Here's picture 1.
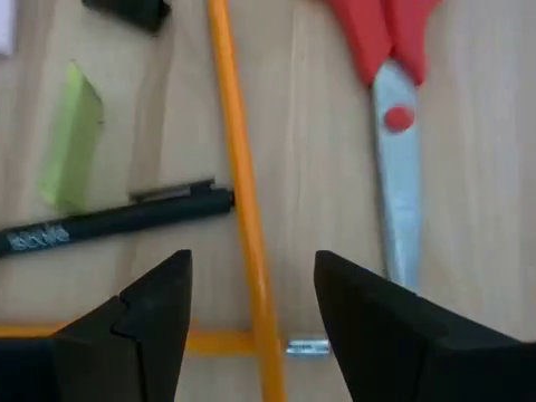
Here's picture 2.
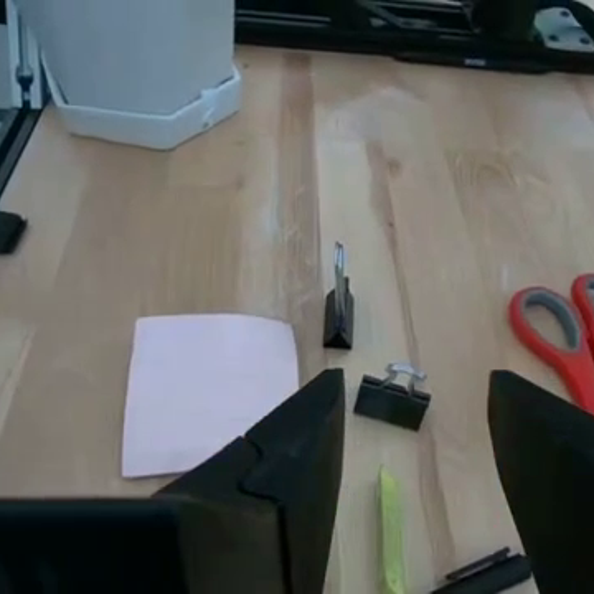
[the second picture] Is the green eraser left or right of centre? right
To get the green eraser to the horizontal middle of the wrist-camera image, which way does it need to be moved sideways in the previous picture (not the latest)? right
